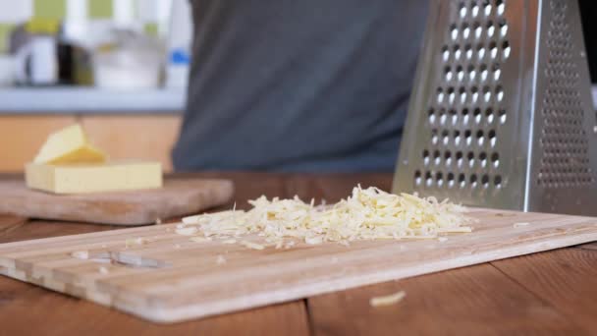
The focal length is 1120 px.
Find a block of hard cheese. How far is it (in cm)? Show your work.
Position in the image: (93, 177)
Opposite edges: (26, 178), (161, 175)
Span in pixels = √((161 − 26)² + (178 − 175)²) = 135 px
Actual span ≈ 12.0 cm
Depth = focal length × actual span ÷ span in pixels = 1120 × 12.0 ÷ 135 = 99.6 cm
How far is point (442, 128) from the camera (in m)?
0.973
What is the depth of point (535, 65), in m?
0.904
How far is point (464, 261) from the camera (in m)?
0.717
